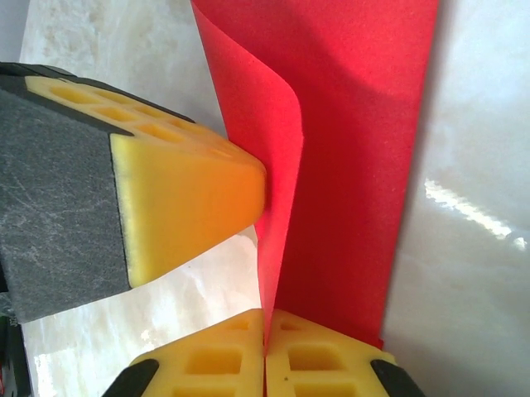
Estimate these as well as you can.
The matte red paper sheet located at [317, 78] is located 7 centimetres from the end effector's fingertips.
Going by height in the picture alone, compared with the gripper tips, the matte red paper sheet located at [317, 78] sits higher.
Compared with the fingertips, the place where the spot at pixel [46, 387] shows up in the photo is lower.
